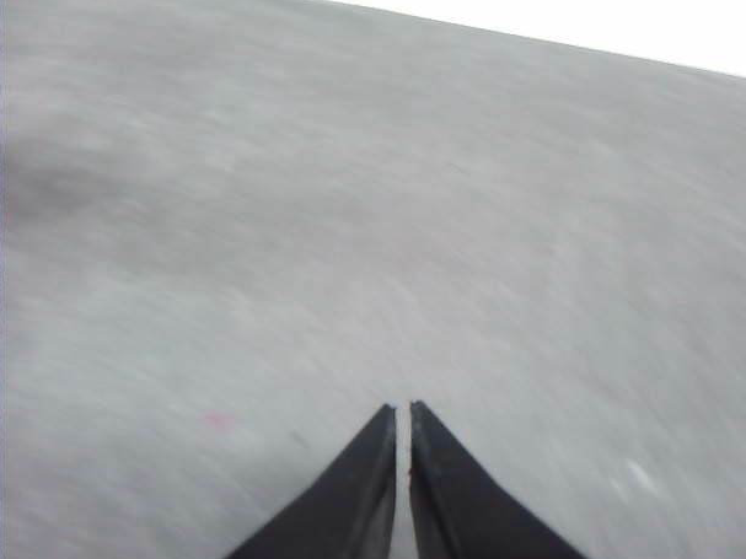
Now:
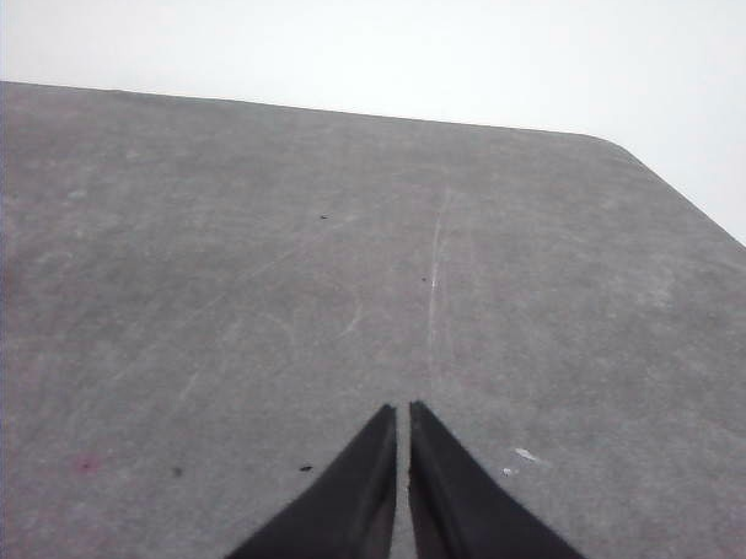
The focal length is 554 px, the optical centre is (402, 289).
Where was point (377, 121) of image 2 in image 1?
[518, 43]
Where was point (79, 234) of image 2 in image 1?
[214, 162]
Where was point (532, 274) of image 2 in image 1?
[674, 259]
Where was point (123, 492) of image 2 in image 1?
[249, 451]
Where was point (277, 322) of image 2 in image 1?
[396, 286]
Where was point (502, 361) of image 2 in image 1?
[627, 364]
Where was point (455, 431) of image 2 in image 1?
[568, 439]
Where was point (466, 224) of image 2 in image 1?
[605, 187]
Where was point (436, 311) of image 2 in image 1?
[561, 293]
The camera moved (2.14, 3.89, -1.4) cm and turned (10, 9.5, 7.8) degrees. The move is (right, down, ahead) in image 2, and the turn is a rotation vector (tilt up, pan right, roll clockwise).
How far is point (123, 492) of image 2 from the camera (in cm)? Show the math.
Match in image 1: (249, 451)
Lens distortion: small
With the camera's turn undone = (249, 451) rotated by (-10, -9.5, -7.8) degrees = (163, 607)
Disparity in y = 607 - 492 = 115 px
Pixels from centre = 607 - 289 = 318 px
Depth = (focal length * move down - pixels from centre * move ahead) / disparity = (554 * 3.89 - 318 * (-1.4)) / 115 = (2155.06 - (-445.2)) / 115 = 2600.26 / 115 = 22.6 cm
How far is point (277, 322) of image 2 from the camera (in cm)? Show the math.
Match in image 1: (396, 286)
Lens distortion: small
With the camera's turn undone = (396, 286) rotated by (-10, -9.5, -7.8) degrees = (309, 392)
Disparity in y = 392 - 322 = 70 px
Pixels from centre = 392 - 289 = 103 px
Depth = (focal length * move down - pixels from centre * move ahead) / disparity = (554 * 3.89 - 103 * (-1.4)) / 70 = (2155.06 - (-144.2)) / 70 = 2299.26 / 70 = 32.8 cm
